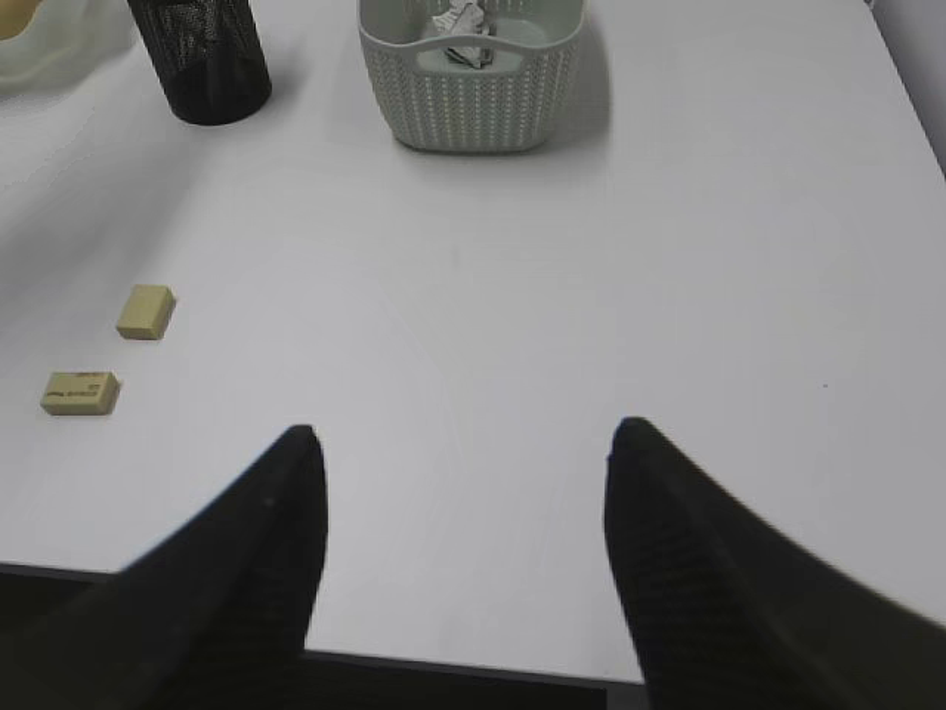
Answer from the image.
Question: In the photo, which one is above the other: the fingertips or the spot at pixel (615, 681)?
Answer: the fingertips

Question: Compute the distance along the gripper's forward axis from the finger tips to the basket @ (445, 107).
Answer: 38.9 cm

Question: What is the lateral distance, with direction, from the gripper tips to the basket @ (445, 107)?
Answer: left by 0.8 cm

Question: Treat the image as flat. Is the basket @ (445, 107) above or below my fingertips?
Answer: above

